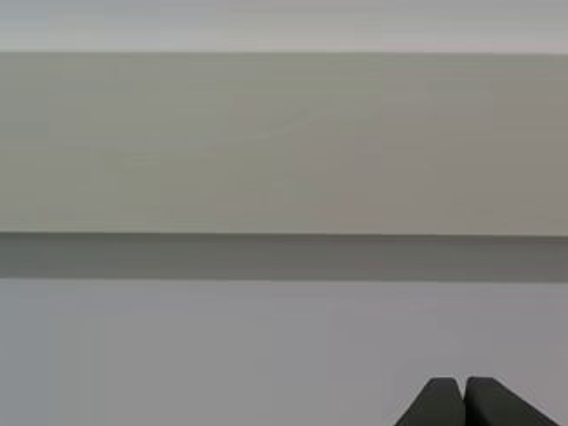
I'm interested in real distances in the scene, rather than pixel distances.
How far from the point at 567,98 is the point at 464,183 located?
8.0cm

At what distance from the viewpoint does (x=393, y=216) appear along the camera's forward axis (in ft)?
1.45

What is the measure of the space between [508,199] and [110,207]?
0.26 metres

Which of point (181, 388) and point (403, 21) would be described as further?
point (181, 388)

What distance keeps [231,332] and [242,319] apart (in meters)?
0.01

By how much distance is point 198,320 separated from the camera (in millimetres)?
513

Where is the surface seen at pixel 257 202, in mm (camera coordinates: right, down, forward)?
(-16, -6, 451)

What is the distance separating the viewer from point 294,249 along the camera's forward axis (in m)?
0.49

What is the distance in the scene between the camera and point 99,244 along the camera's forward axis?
0.52 meters

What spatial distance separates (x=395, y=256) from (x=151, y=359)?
0.20 metres

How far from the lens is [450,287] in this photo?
1.572 feet

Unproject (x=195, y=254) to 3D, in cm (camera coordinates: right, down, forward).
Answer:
(-6.2, 3.1, 50.6)

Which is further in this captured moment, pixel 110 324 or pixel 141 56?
pixel 110 324

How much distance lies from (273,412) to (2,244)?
230 mm

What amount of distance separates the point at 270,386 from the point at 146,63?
241 mm

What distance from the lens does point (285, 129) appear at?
0.43 metres

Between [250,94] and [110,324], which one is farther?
[110,324]

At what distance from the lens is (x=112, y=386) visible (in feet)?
1.75

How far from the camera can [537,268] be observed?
467mm

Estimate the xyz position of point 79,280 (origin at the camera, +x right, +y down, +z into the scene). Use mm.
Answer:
(-147, 51, 523)

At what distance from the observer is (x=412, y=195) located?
0.43 meters
